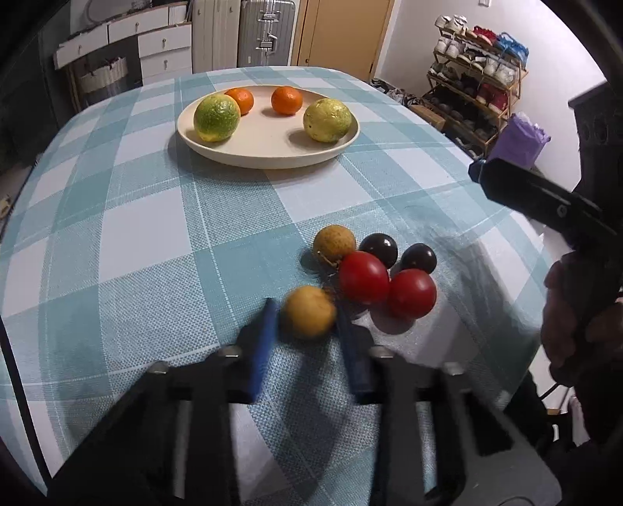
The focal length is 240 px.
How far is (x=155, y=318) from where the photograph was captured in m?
0.124

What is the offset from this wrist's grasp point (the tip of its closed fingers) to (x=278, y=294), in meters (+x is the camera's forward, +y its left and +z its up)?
(0.018, 0.017, 0.003)

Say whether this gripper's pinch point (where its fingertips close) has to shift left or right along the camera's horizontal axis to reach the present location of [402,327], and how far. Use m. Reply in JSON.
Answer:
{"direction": "right", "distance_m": 0.065}

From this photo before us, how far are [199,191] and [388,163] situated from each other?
20.9 cm

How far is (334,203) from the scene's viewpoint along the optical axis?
20.5 cm

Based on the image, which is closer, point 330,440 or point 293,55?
point 330,440

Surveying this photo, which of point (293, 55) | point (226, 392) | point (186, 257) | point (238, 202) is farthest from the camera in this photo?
point (293, 55)

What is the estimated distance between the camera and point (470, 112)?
50.00 inches

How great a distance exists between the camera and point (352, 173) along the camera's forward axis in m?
0.236

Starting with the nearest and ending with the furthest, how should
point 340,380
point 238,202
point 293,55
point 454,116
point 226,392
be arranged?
point 226,392 < point 340,380 < point 238,202 < point 454,116 < point 293,55

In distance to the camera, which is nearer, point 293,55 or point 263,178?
point 263,178

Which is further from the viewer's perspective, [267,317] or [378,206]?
[378,206]

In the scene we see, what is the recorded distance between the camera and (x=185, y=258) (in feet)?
0.501

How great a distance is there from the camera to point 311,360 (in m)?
0.127

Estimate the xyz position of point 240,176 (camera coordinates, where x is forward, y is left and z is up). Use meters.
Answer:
(0.210, 0.061, 0.063)

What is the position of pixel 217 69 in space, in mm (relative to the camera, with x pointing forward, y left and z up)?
(1316, 649, 1279)

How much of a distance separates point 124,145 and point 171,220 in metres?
0.180

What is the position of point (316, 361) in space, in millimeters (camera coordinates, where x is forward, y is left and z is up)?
(127, -6, -68)

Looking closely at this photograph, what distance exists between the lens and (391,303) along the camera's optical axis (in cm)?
13.7

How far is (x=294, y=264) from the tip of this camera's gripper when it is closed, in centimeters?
3.9

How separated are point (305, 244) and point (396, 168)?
16.0 cm

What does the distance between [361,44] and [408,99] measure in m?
1.118

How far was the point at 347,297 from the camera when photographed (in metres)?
0.151

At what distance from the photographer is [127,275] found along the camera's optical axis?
136 millimetres

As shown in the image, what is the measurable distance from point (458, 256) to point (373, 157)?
14.8 centimetres

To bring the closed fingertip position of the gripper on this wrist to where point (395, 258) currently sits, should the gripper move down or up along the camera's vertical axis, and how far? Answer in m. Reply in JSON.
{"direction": "up", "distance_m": 0.025}

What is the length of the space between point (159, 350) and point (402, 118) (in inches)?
18.38
